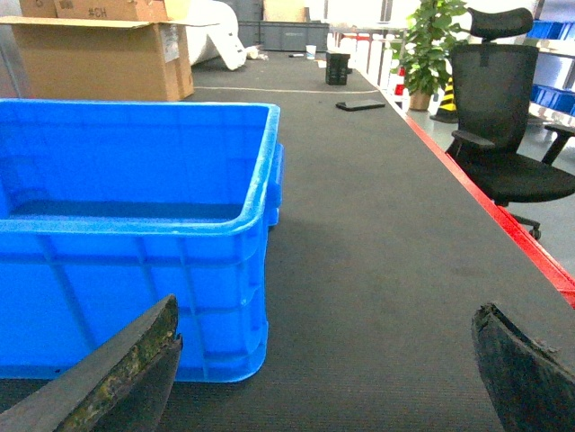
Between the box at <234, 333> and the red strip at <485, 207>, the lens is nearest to the box.
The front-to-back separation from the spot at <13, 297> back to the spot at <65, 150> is 26.9 centimetres.
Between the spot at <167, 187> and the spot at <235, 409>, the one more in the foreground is the spot at <235, 409>.
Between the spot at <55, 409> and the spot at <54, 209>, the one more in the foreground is the spot at <55, 409>.
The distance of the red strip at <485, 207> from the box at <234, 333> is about 52.4 centimetres.
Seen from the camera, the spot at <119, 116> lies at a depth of 50.5 centimetres.
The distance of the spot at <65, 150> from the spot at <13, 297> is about 34.3 centimetres.
